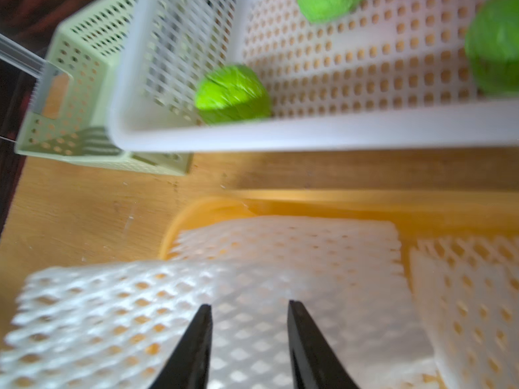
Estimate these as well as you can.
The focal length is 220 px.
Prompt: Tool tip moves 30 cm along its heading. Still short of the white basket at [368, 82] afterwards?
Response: No.

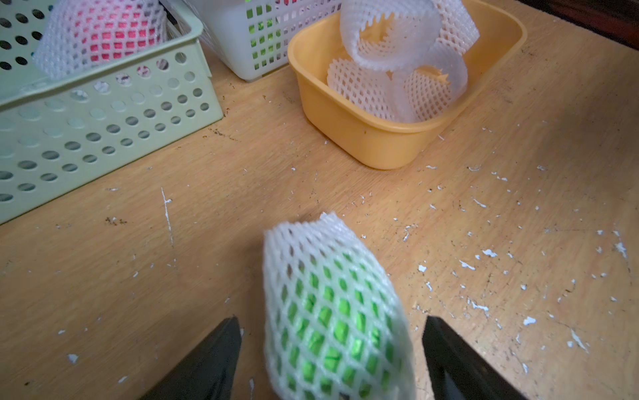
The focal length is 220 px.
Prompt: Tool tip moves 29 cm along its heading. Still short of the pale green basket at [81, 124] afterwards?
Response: No.

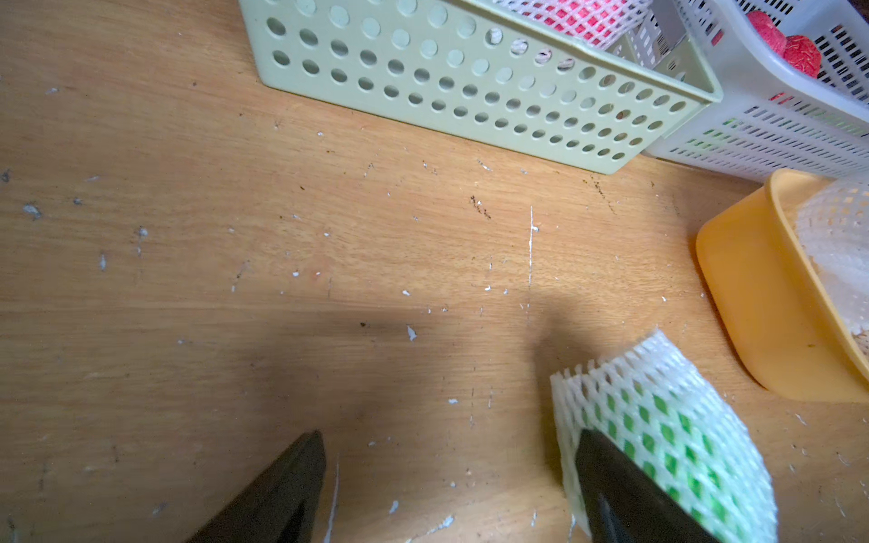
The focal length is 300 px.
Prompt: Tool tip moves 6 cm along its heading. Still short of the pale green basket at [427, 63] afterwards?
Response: Yes.

